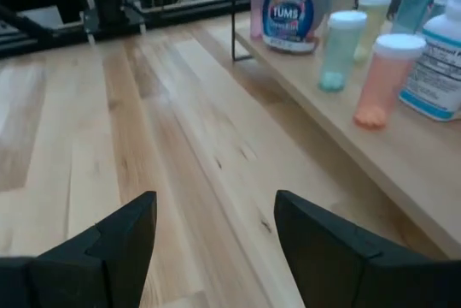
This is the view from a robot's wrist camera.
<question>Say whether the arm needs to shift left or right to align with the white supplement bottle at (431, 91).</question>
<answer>right</answer>
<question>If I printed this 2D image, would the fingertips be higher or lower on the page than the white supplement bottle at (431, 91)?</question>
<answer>Lower.</answer>
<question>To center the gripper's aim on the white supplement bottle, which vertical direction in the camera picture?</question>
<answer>up</answer>
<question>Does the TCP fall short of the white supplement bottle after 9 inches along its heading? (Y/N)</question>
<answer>N.</answer>
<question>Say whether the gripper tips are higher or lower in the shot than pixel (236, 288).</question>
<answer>Higher.</answer>
